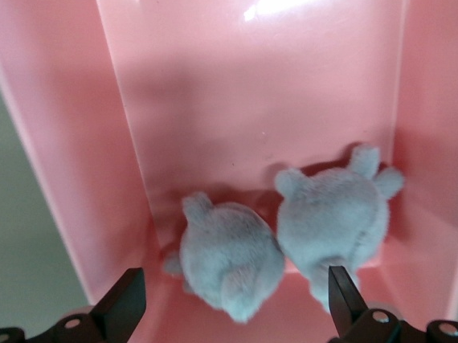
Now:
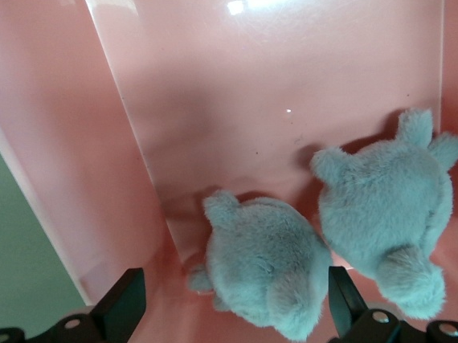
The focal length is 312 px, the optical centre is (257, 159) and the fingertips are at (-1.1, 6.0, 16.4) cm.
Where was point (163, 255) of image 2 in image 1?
[146, 241]
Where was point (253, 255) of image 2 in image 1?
[216, 250]
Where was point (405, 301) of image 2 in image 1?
[324, 299]
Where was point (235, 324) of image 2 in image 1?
[198, 305]
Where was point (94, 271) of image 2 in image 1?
[88, 249]
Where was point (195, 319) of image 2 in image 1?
[167, 298]
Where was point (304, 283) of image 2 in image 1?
[252, 277]
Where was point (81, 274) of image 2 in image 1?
[77, 249]
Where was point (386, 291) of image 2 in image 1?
[313, 290]
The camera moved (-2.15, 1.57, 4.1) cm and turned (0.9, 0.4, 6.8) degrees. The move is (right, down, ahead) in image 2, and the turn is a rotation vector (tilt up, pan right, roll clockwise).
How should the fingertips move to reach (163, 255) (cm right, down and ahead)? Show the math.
In image 1: (146, 241)
Lens distortion: small
Corrected for the turn = (146, 241) rotated by (-0.9, -0.4, -6.8) degrees = (154, 259)
Disparity in x = 154 − 163 = -9 px, too small to triangulate
Estimated depth ≈ 23.3 cm
Right of the camera = (x − centre x) × depth ÷ focal length = (163 − 257) × 23.3 ÷ 312 = -7.0 cm
Down from the camera = (y − centre y) × depth ÷ focal length = (255 − 159) × 23.3 ÷ 312 = 7.2 cm
Offset = (right, down, depth) − fingertips = (-7.0, 7.2, 23.3) − (-1.1, 6.0, 16.4) = (-5.9, 1.2, 6.9) cm
Between the fingers? no
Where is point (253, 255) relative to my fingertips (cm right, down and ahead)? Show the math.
In image 1: (216, 250)
Lens distortion: small
Corrected for the turn = (216, 250) rotated by (-0.9, -0.4, -6.8) degrees = (225, 260)
Disparity in x = 225 − 253 = -28 px
Pixels from centre = 225 − 257 = -32 px
Depth = (focal length × move right − pixels from centre × move ahead) ÷ disparity = (312 × (-2.15) − (-32) × 4.1) ÷ (-28) = (-670.8 − (-131.2)) ÷ (-28) = -539.6 ÷ (-28) = 19.3 cm
Right of the camera = (x − centre x) × depth ÷ focal length = (253 − 257) × 19.3 ÷ 312 = -0.2 cm
Down from the camera = (y − centre y) × depth ÷ focal length = (255 − 159) × 19.3 ÷ 312 = 5.9 cm
Offset = (right, down, depth) − fingertips = (-0.2, 5.9, 19.3) − (-1.1, 6.0, 16.4) = (0.9, -0.1, 2.9) cm
Between the fingers? no
